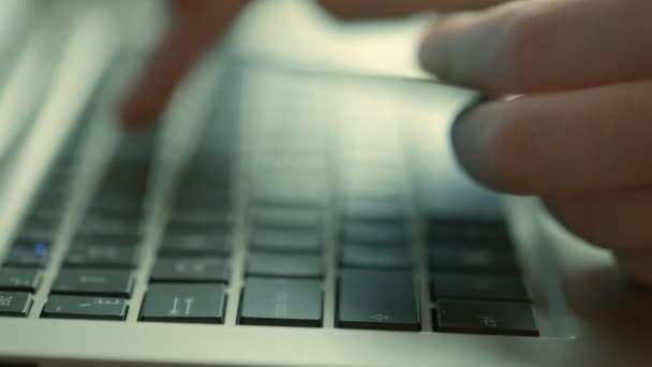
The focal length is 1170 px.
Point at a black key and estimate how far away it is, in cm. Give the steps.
Position in the image: (485, 318)
Opposite edges: (434, 314), (535, 322)
Apparent span = √((535 - 434)² + (322 - 314)²) = 101 px
Actual span ≈ 1.7 cm
Distance = focal length × actual span / apparent span = 1170 × 1.7 / 101 = 19.7 cm
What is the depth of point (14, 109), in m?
0.25
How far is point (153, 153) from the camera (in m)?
0.25
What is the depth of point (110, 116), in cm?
26.5
